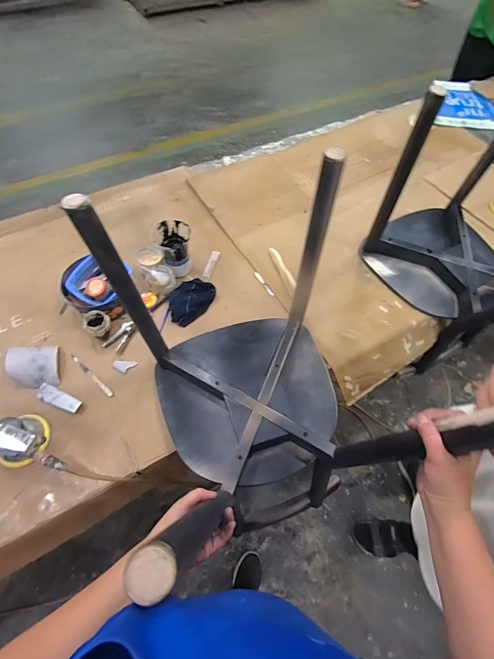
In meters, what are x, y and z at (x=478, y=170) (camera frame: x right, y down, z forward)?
(0.722, -0.496, 1.009)

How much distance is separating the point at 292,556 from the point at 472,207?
1.485 meters

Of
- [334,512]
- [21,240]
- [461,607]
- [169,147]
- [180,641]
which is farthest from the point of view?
[169,147]

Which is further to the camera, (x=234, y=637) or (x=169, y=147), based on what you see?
(x=169, y=147)

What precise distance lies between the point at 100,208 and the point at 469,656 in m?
1.253

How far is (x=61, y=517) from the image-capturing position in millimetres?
727

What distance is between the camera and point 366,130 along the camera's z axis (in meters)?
1.412

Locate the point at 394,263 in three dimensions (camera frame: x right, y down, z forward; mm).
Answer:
(471, -210, 1036)

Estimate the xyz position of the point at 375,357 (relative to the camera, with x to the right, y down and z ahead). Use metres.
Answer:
(0.368, 0.081, 0.923)

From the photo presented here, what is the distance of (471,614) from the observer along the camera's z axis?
320mm

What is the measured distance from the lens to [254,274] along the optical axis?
101.5 centimetres

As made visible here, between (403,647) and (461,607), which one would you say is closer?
(461,607)

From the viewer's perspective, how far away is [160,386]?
81.6cm

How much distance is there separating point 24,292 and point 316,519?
1.297 metres

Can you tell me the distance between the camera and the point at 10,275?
3.306 feet

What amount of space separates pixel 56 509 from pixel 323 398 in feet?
2.135

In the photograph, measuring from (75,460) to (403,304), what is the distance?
97.9 cm

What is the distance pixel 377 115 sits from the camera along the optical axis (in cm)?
149.0

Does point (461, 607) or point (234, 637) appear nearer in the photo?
point (234, 637)

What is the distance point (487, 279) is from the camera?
0.993 metres

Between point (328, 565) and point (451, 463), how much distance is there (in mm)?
1072

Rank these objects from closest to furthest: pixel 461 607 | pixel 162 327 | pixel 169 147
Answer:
pixel 461 607 < pixel 162 327 < pixel 169 147

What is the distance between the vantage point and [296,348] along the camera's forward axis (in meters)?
0.868
